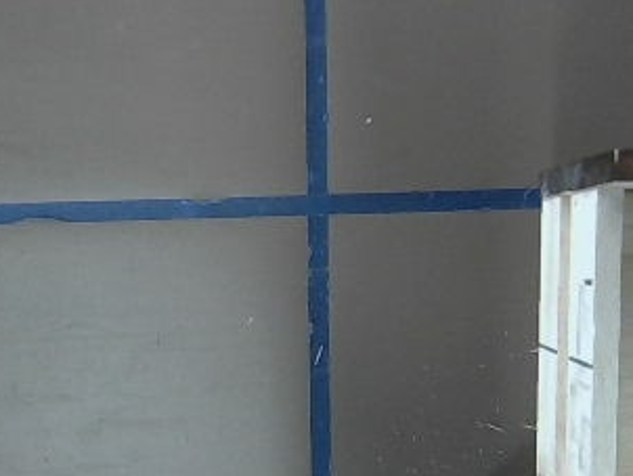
What's the range from the camera to the surface at [244, 414]?
A. 79.4 cm B. 47.0 cm C. 134.4 cm D. 27.8 cm
Answer: B
Camera distance of the surface at [504, 416]?
A. 47.6 cm B. 31.4 cm C. 72.1 cm
Answer: A
Where along the depth axis is the surface at [424, 311], counting from the camera?
A. 47.0 cm B. 23.1 cm
Answer: A
